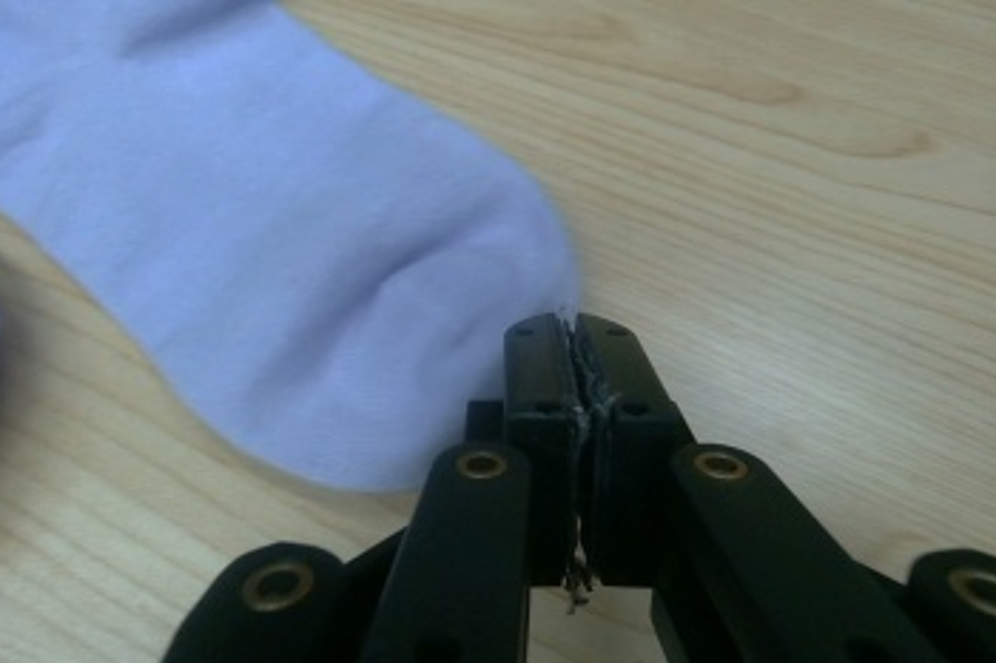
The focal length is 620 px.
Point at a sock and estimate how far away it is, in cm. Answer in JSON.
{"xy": [314, 243], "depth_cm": 14.1}
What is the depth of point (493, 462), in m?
0.074
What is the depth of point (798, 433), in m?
0.131
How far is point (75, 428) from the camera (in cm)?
12.7
